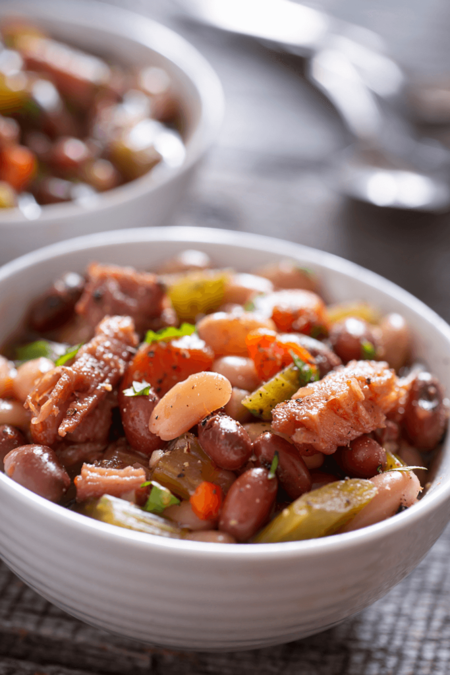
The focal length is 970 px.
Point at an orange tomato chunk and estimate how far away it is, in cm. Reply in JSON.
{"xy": [168, 362], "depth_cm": 21.6}
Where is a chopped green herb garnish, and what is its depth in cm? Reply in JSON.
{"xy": [169, 333], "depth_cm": 22.2}
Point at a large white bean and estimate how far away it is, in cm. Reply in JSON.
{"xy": [189, 403], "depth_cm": 20.2}
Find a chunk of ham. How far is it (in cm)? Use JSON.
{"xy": [82, 381], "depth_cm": 21.1}
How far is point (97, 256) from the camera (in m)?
0.264
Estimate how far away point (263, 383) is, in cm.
21.8
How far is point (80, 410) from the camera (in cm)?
20.6
